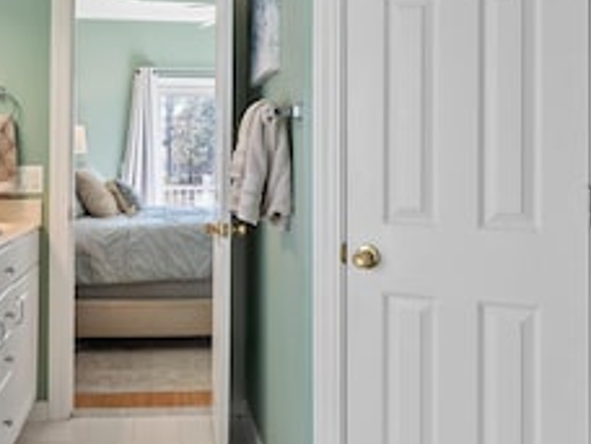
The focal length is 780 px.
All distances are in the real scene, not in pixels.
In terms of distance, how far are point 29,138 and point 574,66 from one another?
8.55 ft

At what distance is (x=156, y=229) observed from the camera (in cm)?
486

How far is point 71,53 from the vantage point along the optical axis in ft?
11.9

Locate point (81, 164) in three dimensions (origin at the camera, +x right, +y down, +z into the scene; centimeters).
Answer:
(-200, -54, 715)

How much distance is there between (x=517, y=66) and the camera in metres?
1.95

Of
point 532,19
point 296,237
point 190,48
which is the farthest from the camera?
point 190,48

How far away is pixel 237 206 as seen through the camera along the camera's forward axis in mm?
2671

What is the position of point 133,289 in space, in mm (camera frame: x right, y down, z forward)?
(-1014, 412, 4815)

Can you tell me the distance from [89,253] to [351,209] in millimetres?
2953

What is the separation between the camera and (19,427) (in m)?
3.21

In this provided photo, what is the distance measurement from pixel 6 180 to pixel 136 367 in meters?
1.50

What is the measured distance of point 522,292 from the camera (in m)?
1.96

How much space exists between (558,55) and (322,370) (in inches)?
41.0

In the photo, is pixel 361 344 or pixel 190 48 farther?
pixel 190 48

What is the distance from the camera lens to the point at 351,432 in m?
2.21

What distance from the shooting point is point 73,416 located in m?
3.74

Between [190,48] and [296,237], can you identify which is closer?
[296,237]

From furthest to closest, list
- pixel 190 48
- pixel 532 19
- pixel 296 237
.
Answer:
pixel 190 48, pixel 296 237, pixel 532 19

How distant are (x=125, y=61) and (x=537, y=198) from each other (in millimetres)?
6167

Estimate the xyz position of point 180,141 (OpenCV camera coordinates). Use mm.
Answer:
(-1153, -802, 7624)

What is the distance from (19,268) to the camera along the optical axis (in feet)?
10.4

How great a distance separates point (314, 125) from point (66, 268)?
1.95m
